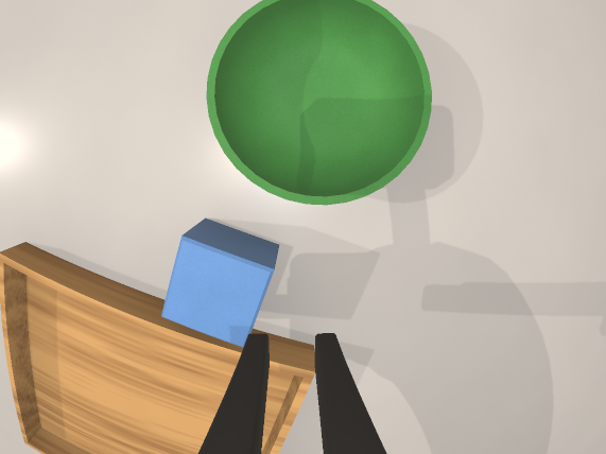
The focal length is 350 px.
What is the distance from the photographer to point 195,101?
138 millimetres

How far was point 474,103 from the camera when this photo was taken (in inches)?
5.49

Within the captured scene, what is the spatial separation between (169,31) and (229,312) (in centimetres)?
12.5

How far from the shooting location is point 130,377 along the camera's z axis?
16.5 cm

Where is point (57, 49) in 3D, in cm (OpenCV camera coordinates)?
(-12.5, -9.1, 12.9)

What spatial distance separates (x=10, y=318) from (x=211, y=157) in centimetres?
15.0

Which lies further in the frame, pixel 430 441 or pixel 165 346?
pixel 430 441

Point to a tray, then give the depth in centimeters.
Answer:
(123, 370), 16.4 centimeters

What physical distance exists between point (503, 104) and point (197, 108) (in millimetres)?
142

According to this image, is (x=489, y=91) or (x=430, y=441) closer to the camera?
(x=489, y=91)

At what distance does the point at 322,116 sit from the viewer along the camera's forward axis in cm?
13.7

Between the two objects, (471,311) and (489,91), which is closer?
(489,91)

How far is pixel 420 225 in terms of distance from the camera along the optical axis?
151 millimetres

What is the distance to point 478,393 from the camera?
174mm

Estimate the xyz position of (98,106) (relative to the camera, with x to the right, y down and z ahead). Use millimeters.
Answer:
(-97, -57, 137)

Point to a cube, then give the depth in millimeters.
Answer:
[220,280], 119 millimeters

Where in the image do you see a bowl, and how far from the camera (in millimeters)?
(318, 95), 135 millimeters

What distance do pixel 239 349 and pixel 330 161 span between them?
0.288 ft

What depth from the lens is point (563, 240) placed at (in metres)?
0.155

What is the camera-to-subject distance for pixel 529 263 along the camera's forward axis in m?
0.157
